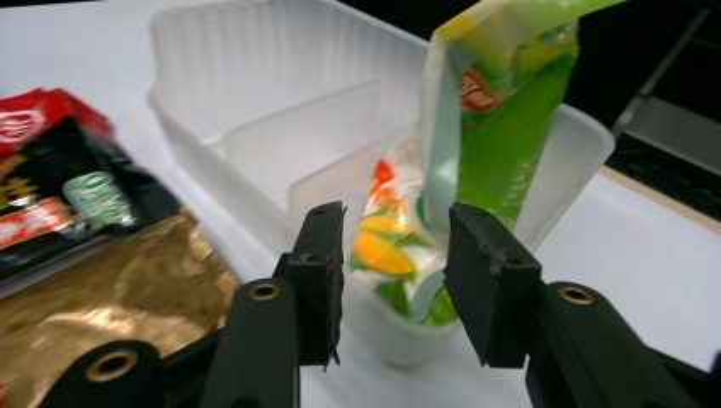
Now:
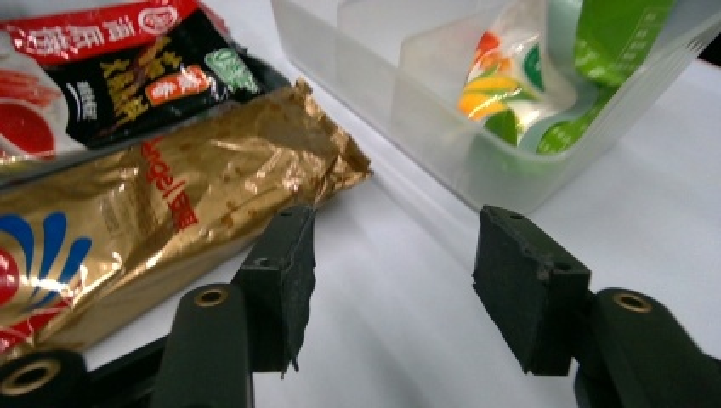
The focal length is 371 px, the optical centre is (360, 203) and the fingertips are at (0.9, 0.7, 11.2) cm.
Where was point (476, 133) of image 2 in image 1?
[366, 299]
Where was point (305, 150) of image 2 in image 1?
[179, 314]
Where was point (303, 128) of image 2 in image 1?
[181, 276]
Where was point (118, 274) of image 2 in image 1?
out of view
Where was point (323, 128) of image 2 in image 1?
[207, 273]
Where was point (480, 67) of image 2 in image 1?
[375, 201]
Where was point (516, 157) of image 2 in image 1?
[406, 328]
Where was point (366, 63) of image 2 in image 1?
[256, 204]
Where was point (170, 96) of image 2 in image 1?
[12, 240]
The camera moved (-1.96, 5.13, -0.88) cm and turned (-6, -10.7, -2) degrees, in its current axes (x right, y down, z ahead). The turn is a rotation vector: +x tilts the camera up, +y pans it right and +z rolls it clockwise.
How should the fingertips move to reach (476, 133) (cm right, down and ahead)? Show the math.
Match in image 1: (366, 299)
Lens distortion: small
Corrected for the turn = (366, 299) rotated by (6, 10.7, 2) degrees = (433, 261)
Disparity in y = 261 − 133 = 128 px
Pixels from centre = 261 − 203 = 58 px
Depth = (focal length × move down − pixels from centre × move ahead) ÷ disparity = (371 × 5.13 − 58 × (-0.88)) ÷ 128 = (1903.23 − (-51.04)) ÷ 128 = 1954.27 ÷ 128 = 15.3 cm
Right of the camera = (x − centre x) × depth ÷ focal length = (476 − 360) × 15.3 ÷ 371 = 4.8 cm
Down from the camera = (y − centre y) × depth ÷ focal length = (133 − 203) × 15.3 ÷ 371 = -2.9 cm
From the fingertips = (right, down, depth) − fingertips = (4.8, -2.9, 15.3) − (0.9, 0.7, 11.2) = (3.9, -3.6, 4.1) cm
Between the fingers? no
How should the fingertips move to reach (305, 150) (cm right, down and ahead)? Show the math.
Match in image 1: (179, 314)
Lens distortion: small
Corrected for the turn = (179, 314) rotated by (6, 10.7, 2) degrees = (259, 262)
Disparity in y = 262 − 150 = 112 px
Pixels from centre = 262 − 203 = 59 px
Depth = (focal length × move down − pixels from centre × move ahead) ÷ disparity = (371 × 5.13 − 59 × (-0.88)) ÷ 112 = (1903.23 − (-51.92)) ÷ 112 = 1955.15 ÷ 112 = 17.5 cm
Right of the camera = (x − centre x) × depth ÷ focal length = (305 − 360) × 17.5 ÷ 371 = -2.6 cm
Down from the camera = (y − centre y) × depth ÷ focal length = (150 − 203) × 17.5 ÷ 371 = -2.5 cm
From the fingertips = (right, down, depth) − fingertips = (-2.6, -2.5, 17.5) − (0.9, 0.7, 11.2) = (-3.5, -3.2, 6.3) cm
Between the fingers? no
